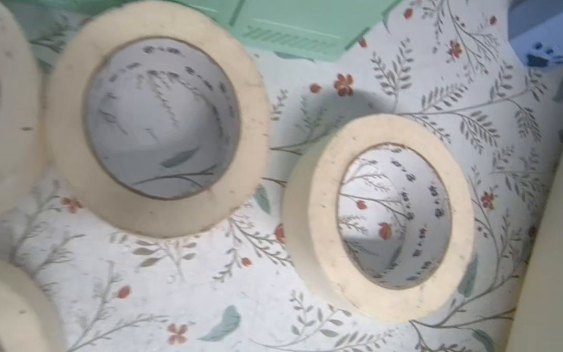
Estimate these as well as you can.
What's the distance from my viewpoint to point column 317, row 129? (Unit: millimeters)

Approximately 249 mm.

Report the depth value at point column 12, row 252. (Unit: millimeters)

Around 158 mm.

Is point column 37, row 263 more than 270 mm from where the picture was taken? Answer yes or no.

no

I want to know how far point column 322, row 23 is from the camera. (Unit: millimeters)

Its depth is about 220 mm.

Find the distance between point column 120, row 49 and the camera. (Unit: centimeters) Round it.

Maybe 17 cm.

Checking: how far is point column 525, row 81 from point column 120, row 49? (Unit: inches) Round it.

roughly 13 in

